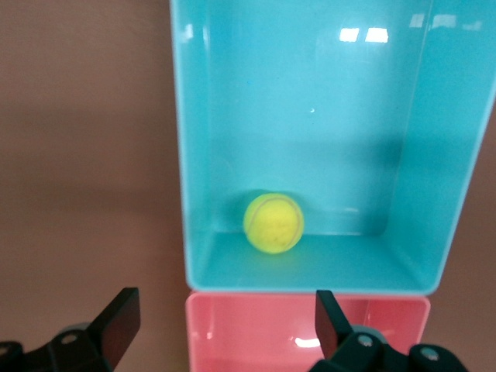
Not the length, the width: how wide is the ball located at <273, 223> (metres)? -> Best guess: 0.07 m.
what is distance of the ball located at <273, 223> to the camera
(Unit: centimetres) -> Close to 31 cm.
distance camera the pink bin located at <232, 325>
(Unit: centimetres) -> It's roughly 42 cm from the lens.
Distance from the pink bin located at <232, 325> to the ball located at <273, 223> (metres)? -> Roughly 0.20 m in a straight line.
